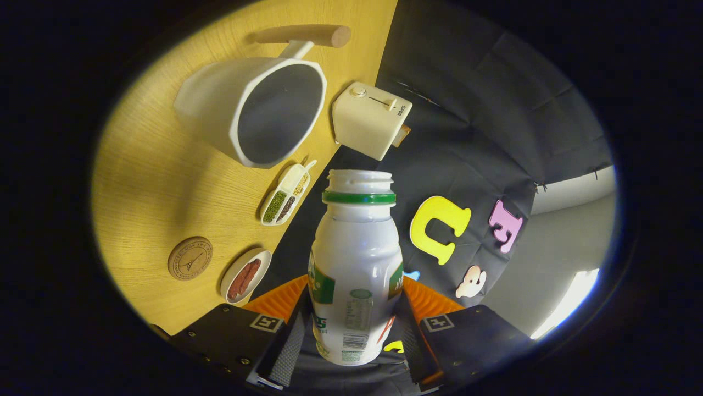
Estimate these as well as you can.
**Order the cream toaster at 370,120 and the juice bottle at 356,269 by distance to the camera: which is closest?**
The juice bottle.

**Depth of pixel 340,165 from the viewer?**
Approx. 70.8 centimetres.

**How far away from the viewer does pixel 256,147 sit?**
Approx. 10.1 centimetres.

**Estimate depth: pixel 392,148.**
Approx. 71.4 centimetres.

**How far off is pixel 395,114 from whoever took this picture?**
Approx. 30.6 centimetres.

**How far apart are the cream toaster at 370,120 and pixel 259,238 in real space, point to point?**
Approx. 39.5 centimetres.

